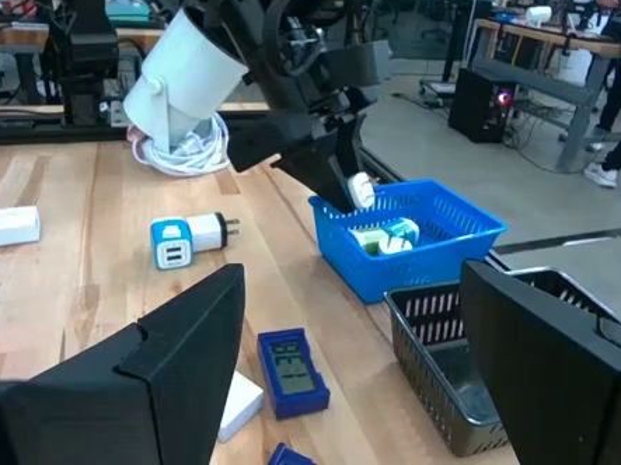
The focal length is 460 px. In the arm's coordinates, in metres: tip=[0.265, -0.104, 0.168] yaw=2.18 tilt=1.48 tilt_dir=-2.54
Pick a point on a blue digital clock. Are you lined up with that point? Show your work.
Blue digital clock: at (297, 390)
Going straight down, the gripper lands: below the picture
Error right in the picture ~ -0.014 m
Error up in the picture ~ 0.125 m
Picture right, in the arm's axes = (cos(yaw), sin(yaw)) = (cos(2.18), sin(2.18)) = (-0.572, 0.820)
Picture up, in the arm's axes = (-sin(yaw), cos(yaw)) = (-0.820, -0.572)
Move = error right * picture right + error up * picture up = -0.014 * (-0.572, 0.820) + 0.125 * (-0.820, -0.572) = (-0.094, -0.083) m
New position = tip + move = (0.265, -0.104) + (-0.094, -0.083) = (0.171, -0.187) m
Distance to move = sqrt((-0.094)**2 + (-0.083)**2) = 0.125 m
Lined up (within 0.02 m)? 0.125 >= 0.02, so no
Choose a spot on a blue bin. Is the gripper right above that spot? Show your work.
Blue bin: at (428, 205)
Going straight down, the gripper lands: below the picture
Error right in the picture ~ 0.115 m
Error up in the picture ~ 0.355 m
Picture right, in the arm's axes = (cos(yaw), sin(yaw)) = (cos(2.18), sin(2.18)) = (-0.572, 0.820)
Picture up, in the arm's axes = (-sin(yaw), cos(yaw)) = (-0.820, -0.572)
Move = error right * picture right + error up * picture up = 0.115 * (-0.572, 0.820) + 0.355 * (-0.820, -0.572) = (-0.357, -0.109) m
New position = tip + move = (0.265, -0.104) + (-0.357, -0.109) = (-0.092, -0.213) m
Distance to move = sqrt((-0.357)**2 + (-0.109)**2) = 0.373 m
Lined up (within 0.02 m)? 0.373 >= 0.02, so no
